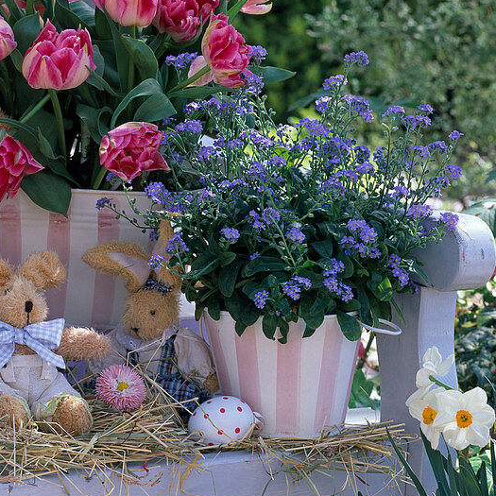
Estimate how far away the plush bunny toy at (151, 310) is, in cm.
212.7
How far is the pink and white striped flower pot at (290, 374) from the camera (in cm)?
204.5
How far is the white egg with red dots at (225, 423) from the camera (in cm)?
203.2
